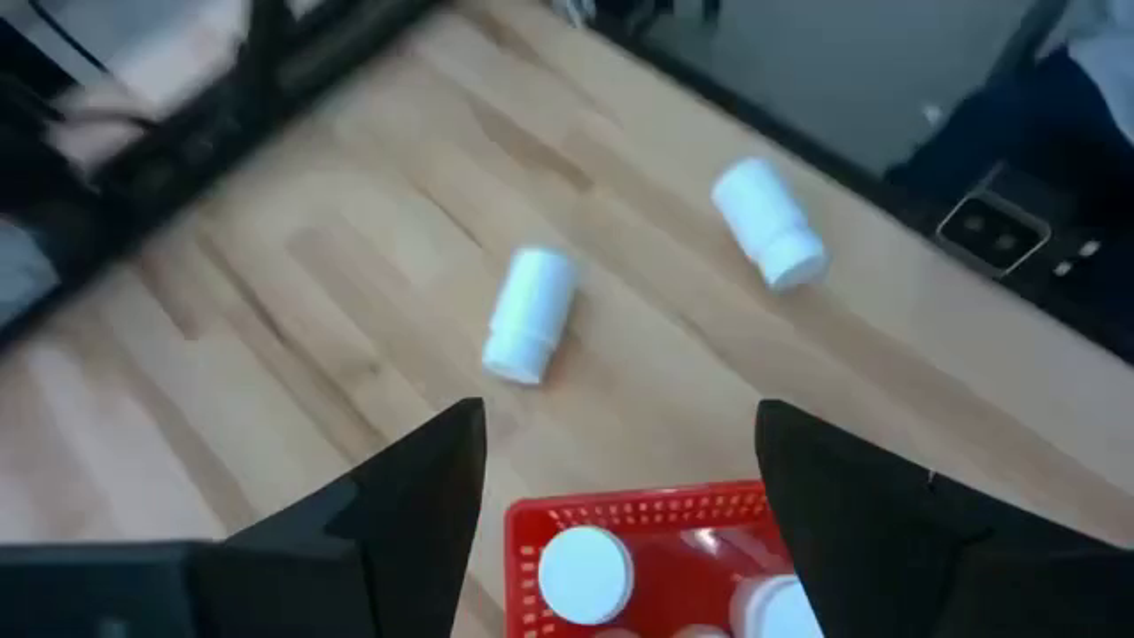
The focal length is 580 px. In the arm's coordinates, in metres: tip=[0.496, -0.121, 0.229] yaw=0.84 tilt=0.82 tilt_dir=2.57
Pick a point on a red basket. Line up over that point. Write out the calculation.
Red basket: pixel (644, 513)
Going straight down, the gripper lands at: (661, 540)
Offset right in the image ≈ -0.007 m
Offset up in the image ≈ 0.009 m
Image right, in the arm's axes = (cos(yaw), sin(yaw)) = (cos(0.84), sin(0.84)) = (0.667, 0.745)
Image up, in the arm's axes = (-sin(yaw), cos(yaw)) = (-0.745, 0.667)
Move = offset right · image right + offset up · image up = -0.007 · (0.667, 0.745) + 0.009 · (-0.745, 0.667) = (-0.011, 0.001) m
New position = tip + move = (0.496, -0.121) + (-0.011, 0.001) = (0.485, -0.120) m
Length of the move = √((-0.011)² + 0.001²) = 0.011 m
Lined up already (within 0.02 m)? 0.011 < 0.02, so yes
